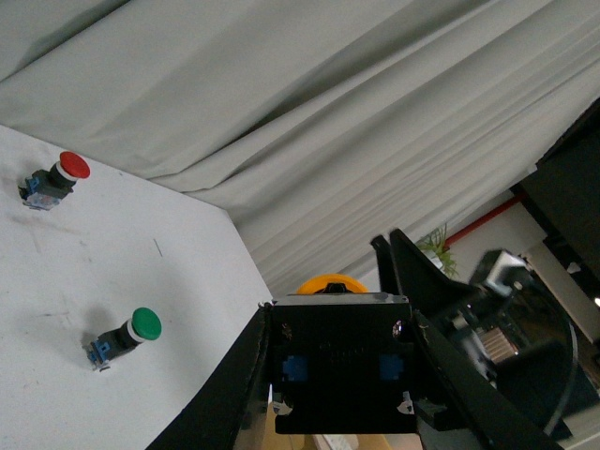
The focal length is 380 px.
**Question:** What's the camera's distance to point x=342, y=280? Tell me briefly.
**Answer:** 13.8 cm, roughly.

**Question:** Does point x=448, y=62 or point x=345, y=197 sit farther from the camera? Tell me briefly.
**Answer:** The more distant is point x=345, y=197.

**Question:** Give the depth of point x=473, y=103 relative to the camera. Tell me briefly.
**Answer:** Maybe 109.9 cm.

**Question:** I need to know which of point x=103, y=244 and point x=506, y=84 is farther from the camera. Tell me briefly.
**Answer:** That would be point x=506, y=84.

